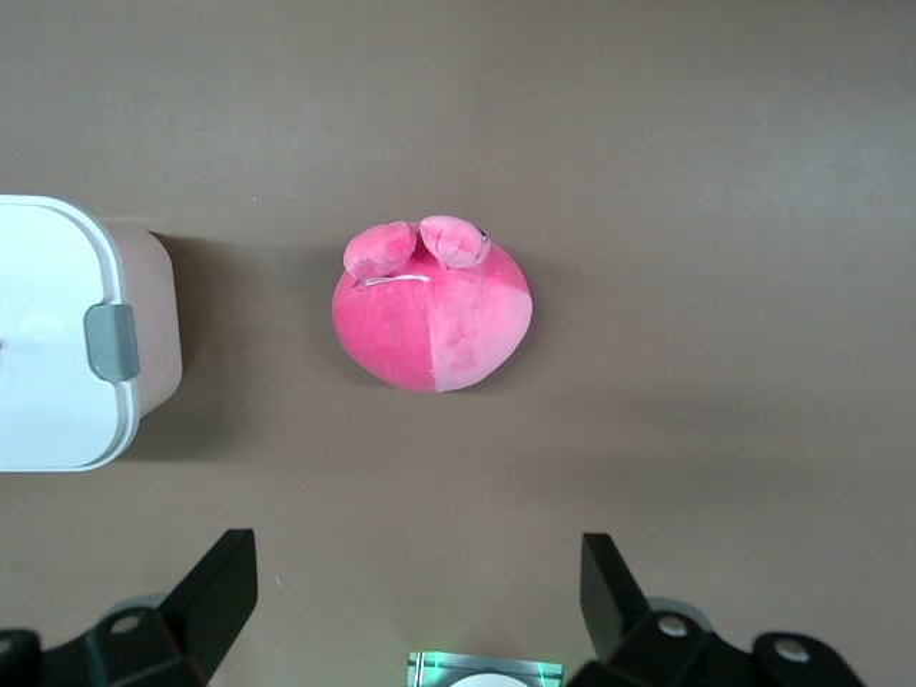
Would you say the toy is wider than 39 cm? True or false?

False

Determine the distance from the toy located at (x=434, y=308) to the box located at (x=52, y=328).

~31.2 cm

